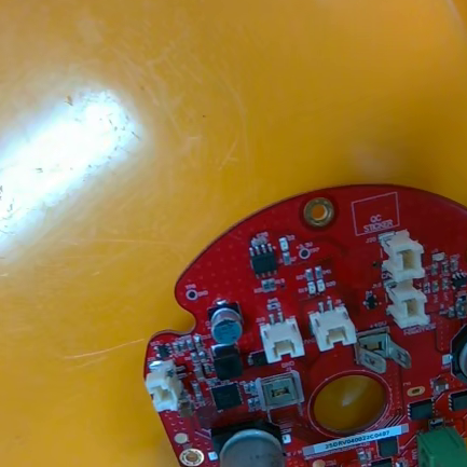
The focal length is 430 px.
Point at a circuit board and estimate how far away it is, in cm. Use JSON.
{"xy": [390, 288], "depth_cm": 8.9}
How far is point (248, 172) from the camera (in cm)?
9.8
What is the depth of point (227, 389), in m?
0.098
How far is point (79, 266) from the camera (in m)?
0.102
